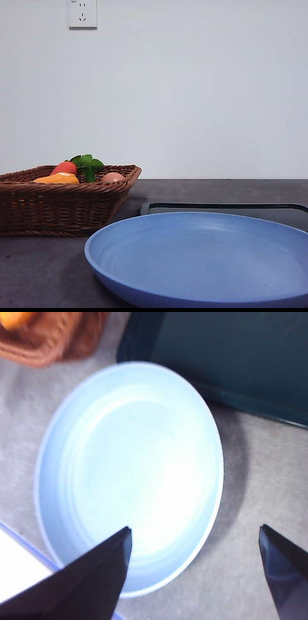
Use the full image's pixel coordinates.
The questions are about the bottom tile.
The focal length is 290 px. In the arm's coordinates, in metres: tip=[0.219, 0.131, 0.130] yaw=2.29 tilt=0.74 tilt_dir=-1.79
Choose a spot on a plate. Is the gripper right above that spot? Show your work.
Plate: pixel (133, 473)
Spot straight below the gripper: (263, 531)
Gap right in the picture ≈ -0.120 m
Gap up in the picture ≈ 0.052 m
Picture right, in the arm's axes = (cos(yaw), sin(yaw)) = (cos(2.29), sin(2.29)) = (-0.659, 0.752)
Picture up, in the arm's axes = (-sin(yaw), cos(yaw)) = (-0.752, -0.659)
Move = gap right × picture right + gap up × picture up = -0.120 × (-0.659, 0.752) + 0.052 × (-0.752, -0.659) = (0.040, -0.125) m
Target = tip + move = (0.219, 0.131) + (0.040, -0.125) = (0.259, 0.006) m
Length of the move = √(0.040² + (-0.125)²) = 0.131 m
Lined up (within 0.02 m)? 0.131 ≥ 0.02, so no
